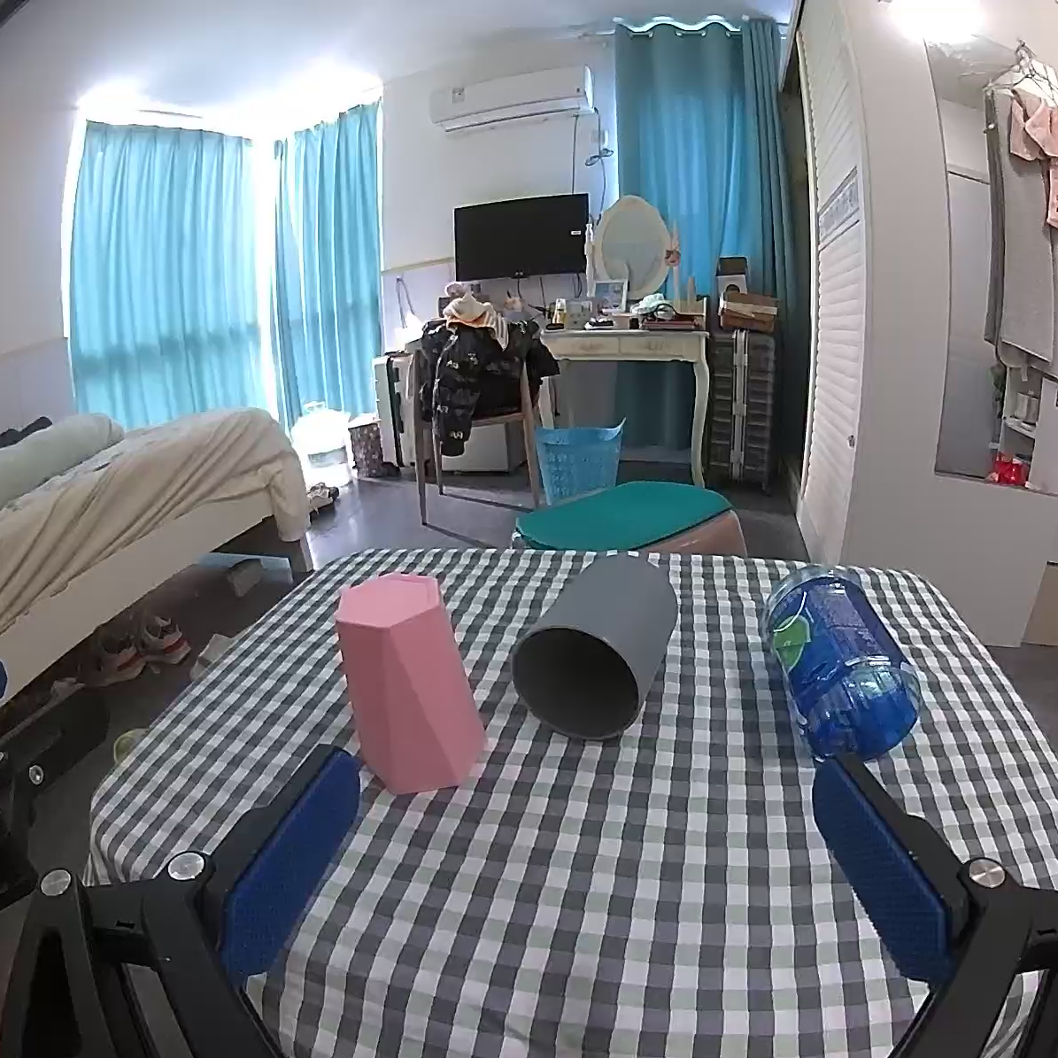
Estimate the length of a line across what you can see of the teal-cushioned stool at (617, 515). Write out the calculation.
Physical size ≈ 29.1 cm
Opposite edges: (527, 513), (737, 519)
Size in the image = √((737 − 527)² + (519 − 513)²) = 210 px
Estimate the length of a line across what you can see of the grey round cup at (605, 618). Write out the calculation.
Physical size ≈ 11.3 cm
Opposite edges: (554, 728), (635, 557)
Size in the image = √((635 − 554)² + (728 − 557)²) = 189 px
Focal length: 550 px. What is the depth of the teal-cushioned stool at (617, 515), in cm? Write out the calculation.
Distance = focal length × physical size ÷ size in the image = 550 × 29.1 ÷ 210 = 76.2 cm
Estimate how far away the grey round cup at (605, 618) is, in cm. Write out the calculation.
Distance = focal length × physical size ÷ size in the image = 550 × 11.3 ÷ 189 = 32.9 cm
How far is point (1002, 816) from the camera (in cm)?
20.9
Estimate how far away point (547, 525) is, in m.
0.701
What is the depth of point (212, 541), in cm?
128.9
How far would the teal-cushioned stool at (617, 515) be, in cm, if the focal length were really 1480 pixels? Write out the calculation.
Distance = focal length × physical size ÷ size in the image = 1480 × 29.1 ÷ 210 = 205.1 cm
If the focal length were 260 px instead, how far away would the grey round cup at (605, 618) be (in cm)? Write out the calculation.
Distance = focal length × physical size ÷ size in the image = 260 × 11.3 ÷ 189 = 15.5 cm
